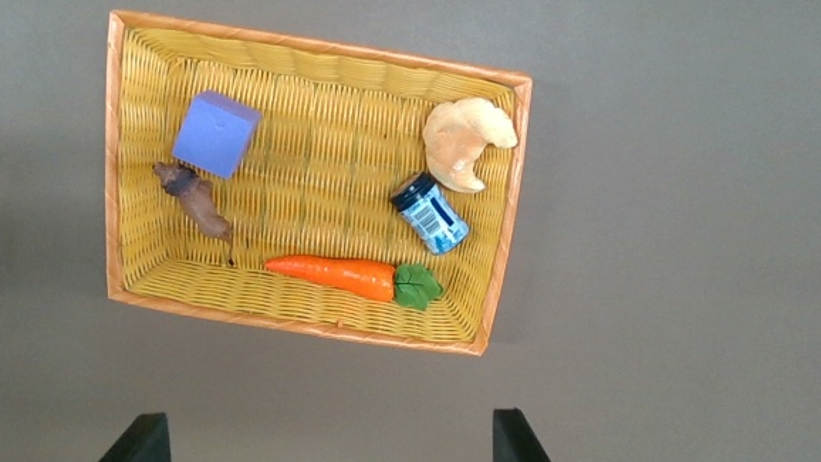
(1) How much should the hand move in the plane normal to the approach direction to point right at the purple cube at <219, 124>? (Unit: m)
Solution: Aligning the claw with the purple cube at <219, 124> in the gripper frame takes 0.126 metres to the left and 0.106 metres up.
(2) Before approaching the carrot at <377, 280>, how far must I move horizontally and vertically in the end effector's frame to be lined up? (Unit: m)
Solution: The in-plane displacement from the gripper axis to the carrot at <377, 280> amounts to 0.023 metres to the right and 0.054 metres down.
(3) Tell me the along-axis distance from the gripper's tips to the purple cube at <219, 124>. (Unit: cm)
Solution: I'd say 36.6 centimetres.
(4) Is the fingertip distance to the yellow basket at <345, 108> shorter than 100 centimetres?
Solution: Yes.
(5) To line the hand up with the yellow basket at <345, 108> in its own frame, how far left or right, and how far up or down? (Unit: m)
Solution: It's 0.010 metres to the left and 0.125 metres up in the gripper's frame.
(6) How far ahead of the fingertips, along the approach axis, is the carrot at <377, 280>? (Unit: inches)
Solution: About 16.2 inches along the axis.
